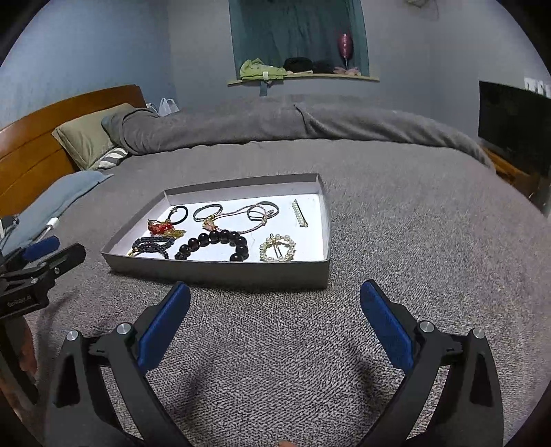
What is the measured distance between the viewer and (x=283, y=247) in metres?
0.230

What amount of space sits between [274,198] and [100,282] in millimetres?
298

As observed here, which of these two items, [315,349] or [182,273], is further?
[182,273]

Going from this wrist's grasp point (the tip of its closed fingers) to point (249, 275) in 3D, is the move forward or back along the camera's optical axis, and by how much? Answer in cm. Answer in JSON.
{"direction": "forward", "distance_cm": 5.1}

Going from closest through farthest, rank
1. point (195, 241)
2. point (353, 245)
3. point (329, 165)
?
point (353, 245) → point (195, 241) → point (329, 165)

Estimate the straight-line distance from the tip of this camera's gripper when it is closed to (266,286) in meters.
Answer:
0.060

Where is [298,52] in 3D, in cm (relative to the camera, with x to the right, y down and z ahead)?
(32.1, -223.3, 205.0)

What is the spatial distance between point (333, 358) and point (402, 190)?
308 millimetres

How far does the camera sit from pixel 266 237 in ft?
0.842

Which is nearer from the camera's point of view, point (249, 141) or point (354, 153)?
point (354, 153)

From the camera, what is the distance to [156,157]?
0.781m

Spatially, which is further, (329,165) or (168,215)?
(329,165)

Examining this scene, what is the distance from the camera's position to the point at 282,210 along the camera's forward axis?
30.0 cm

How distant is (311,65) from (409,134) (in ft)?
6.138

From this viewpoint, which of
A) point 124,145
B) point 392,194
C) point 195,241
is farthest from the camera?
point 124,145

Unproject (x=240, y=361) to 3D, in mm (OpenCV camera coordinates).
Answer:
(-24, 100, 129)

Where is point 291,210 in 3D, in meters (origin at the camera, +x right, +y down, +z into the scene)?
(0.025, -0.019, 0.299)

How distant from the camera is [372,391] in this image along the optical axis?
92 millimetres

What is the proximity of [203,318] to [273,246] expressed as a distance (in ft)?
0.359

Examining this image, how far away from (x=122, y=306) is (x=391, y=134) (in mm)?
815

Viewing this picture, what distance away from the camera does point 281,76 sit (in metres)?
1.806

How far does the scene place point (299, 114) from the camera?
68.0 cm

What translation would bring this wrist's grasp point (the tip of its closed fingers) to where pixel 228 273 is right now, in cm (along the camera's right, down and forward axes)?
(-4.1, 0.7, 5.3)

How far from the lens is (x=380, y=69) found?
62.65 inches

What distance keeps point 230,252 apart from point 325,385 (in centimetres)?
17.7

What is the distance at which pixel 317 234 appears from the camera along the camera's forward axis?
246 millimetres

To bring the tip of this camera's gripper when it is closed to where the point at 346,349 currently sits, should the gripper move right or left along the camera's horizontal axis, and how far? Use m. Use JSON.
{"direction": "right", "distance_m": 0.051}
